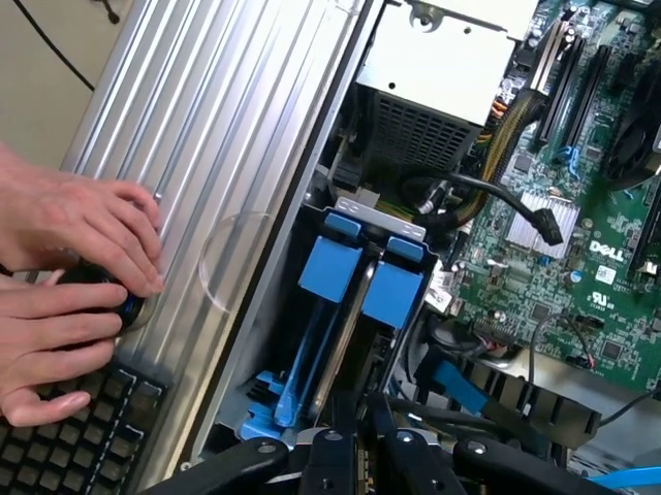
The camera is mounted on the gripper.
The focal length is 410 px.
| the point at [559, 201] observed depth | 31 centimetres |
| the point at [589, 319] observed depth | 31 centimetres |
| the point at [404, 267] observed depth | 19 centimetres |
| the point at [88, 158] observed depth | 39 centimetres |
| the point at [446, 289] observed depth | 26 centimetres |
